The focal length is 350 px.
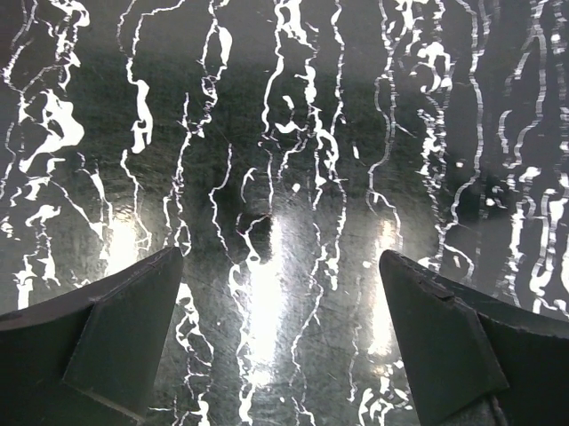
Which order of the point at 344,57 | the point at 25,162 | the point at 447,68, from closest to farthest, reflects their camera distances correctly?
the point at 25,162 → the point at 344,57 → the point at 447,68

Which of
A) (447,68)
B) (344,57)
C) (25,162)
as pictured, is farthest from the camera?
(447,68)

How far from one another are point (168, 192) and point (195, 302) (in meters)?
0.09

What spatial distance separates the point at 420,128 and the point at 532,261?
6.98 inches

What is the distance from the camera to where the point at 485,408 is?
0.243 feet

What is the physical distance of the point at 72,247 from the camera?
0.24 metres

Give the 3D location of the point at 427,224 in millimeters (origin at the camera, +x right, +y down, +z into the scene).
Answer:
(126, 8, 308)

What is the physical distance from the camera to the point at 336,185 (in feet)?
0.94

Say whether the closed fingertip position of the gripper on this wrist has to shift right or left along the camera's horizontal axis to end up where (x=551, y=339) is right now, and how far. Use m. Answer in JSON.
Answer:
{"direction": "right", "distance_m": 0.049}

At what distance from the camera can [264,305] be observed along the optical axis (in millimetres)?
277

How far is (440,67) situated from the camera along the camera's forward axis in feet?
1.00

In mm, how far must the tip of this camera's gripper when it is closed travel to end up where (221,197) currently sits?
130

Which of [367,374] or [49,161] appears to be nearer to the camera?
[49,161]

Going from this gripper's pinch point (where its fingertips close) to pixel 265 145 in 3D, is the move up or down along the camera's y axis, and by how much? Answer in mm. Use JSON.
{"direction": "up", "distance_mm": 74}

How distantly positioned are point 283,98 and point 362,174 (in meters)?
0.09

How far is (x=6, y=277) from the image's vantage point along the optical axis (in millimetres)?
234

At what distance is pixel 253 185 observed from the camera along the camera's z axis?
0.27 meters

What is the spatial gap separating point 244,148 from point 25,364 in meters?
0.22

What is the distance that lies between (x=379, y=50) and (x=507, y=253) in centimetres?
22.5

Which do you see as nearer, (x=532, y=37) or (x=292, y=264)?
(x=292, y=264)

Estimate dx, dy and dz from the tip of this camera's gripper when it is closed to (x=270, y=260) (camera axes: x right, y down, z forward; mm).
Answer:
(-10, 16, 128)

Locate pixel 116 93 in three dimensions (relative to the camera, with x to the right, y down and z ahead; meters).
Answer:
(-0.120, -0.088, 0.245)

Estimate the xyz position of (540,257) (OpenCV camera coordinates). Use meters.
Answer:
(0.253, 0.041, 0.339)

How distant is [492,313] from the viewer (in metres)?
0.08

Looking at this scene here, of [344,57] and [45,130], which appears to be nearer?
[45,130]

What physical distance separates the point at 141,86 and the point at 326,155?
5.84 inches

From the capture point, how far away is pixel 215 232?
266mm
